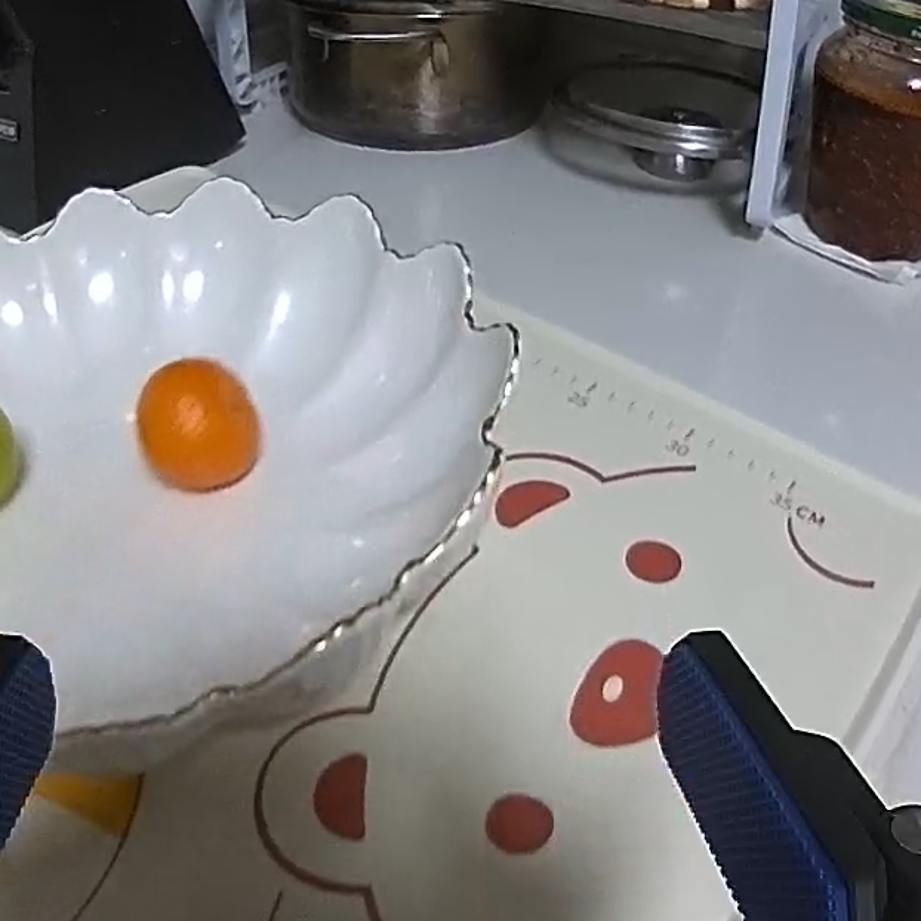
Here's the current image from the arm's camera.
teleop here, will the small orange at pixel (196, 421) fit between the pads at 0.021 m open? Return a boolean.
False
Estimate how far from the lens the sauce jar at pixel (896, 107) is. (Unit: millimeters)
Roughly 406 mm.
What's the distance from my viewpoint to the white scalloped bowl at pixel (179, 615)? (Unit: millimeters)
Close to 292 mm.
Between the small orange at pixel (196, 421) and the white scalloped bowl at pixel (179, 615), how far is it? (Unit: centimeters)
Estimated: 7.4 cm.
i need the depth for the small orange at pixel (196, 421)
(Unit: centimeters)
About 33.1 cm.
